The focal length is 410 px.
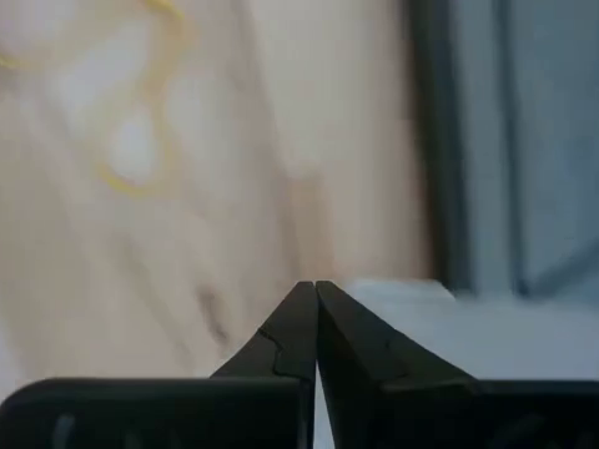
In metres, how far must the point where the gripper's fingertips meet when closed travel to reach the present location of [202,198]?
0.092

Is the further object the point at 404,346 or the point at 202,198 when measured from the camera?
the point at 202,198

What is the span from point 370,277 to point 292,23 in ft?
0.465

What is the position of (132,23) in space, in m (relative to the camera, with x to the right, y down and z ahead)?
(-0.067, -0.081, 0.159)

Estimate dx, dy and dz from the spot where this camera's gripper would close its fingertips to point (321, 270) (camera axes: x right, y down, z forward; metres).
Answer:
(0.007, 0.005, 0.111)

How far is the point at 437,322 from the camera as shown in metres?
0.267

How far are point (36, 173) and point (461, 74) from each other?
0.219 metres

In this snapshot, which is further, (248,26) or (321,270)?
(321,270)

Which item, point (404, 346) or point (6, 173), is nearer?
point (404, 346)

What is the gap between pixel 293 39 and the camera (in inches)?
7.68

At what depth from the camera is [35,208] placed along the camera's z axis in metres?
0.149

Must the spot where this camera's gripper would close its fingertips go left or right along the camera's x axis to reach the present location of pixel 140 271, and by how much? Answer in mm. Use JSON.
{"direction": "left", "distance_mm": 73}

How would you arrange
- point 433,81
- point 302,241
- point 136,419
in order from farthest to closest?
point 433,81, point 302,241, point 136,419

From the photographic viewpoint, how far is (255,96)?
189mm

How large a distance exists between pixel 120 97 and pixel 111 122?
0.42 inches

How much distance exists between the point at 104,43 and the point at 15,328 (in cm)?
11.7

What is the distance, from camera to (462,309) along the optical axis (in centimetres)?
27.8

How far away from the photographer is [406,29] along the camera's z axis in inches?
9.01

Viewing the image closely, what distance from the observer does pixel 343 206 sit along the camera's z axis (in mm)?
222

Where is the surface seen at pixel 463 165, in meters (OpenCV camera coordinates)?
(0.097, -0.035, 0.246)

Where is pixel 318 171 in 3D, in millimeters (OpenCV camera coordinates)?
(10, -27, 211)

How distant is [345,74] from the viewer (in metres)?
0.212

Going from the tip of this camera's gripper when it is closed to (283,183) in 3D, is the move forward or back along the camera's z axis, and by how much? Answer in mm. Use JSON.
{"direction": "forward", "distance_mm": 93}

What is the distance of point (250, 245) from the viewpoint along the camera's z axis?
0.646ft

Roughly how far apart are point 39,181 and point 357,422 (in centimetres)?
14.4

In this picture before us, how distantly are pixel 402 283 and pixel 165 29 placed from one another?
18.8 centimetres

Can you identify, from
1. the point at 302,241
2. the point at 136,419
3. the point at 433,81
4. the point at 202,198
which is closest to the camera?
the point at 136,419
